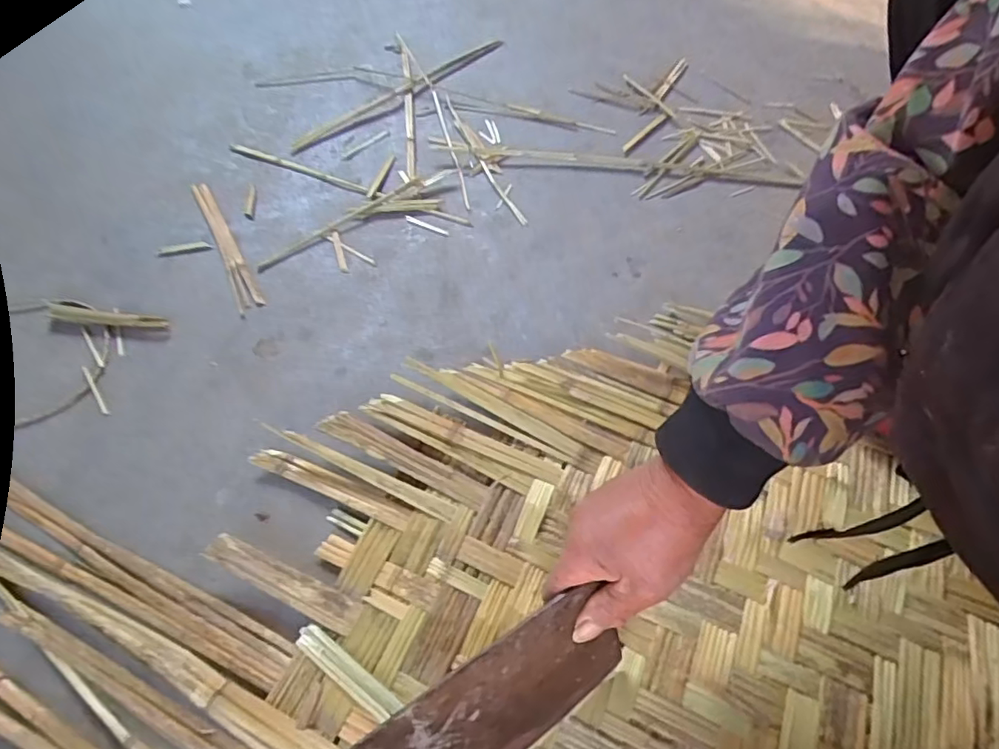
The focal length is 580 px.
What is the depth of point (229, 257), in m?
0.692
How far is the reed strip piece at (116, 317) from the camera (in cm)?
61.9
